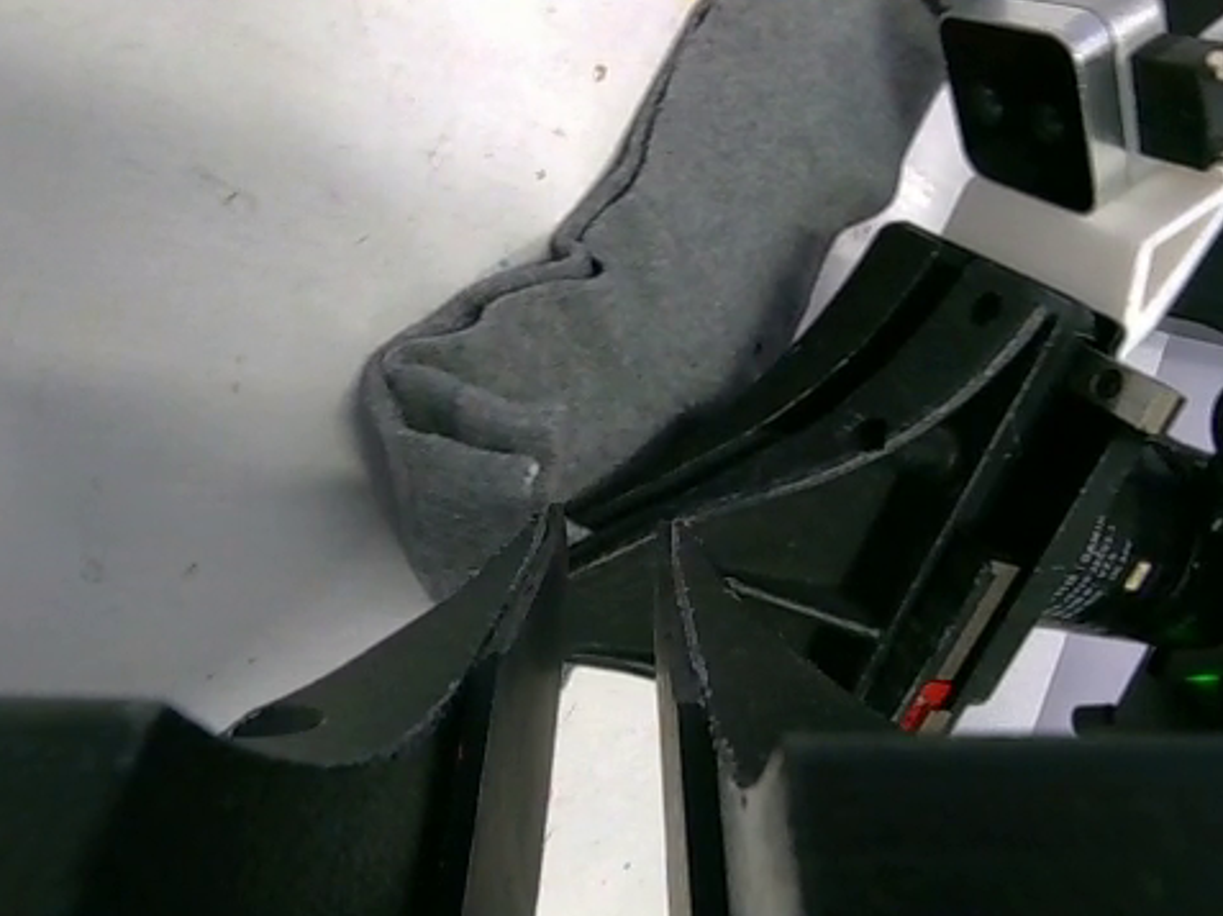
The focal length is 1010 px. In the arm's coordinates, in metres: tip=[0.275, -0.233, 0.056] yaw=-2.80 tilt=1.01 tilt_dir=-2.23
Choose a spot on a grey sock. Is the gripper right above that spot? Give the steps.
Grey sock: at (519, 393)
Where the gripper would land: (446, 476)
Error right in the image: about 0.024 m
Error up in the image: about 0.006 m
Image right, in the arm's axes = (cos(yaw), sin(yaw)) = (cos(-2.80), sin(-2.80)) = (-0.942, -0.335)
Image up, in the arm's axes = (-sin(yaw), cos(yaw)) = (0.335, -0.942)
Move = error right * image right + error up * image up = 0.024 * (-0.942, -0.335) + 0.006 * (0.335, -0.942) = (-0.021, -0.014) m
Target = tip + move = (0.275, -0.233) + (-0.021, -0.014) = (0.254, -0.247) m
Length of the move = sqrt((-0.021)^2 + (-0.014)^2) = 0.025 m
Lined up (within 0.02 m)? 0.025 >= 0.02, so no
